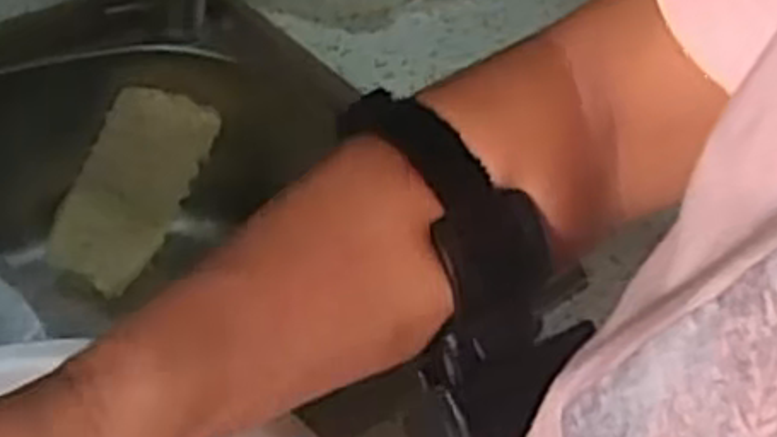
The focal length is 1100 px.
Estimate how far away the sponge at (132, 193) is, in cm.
89.2
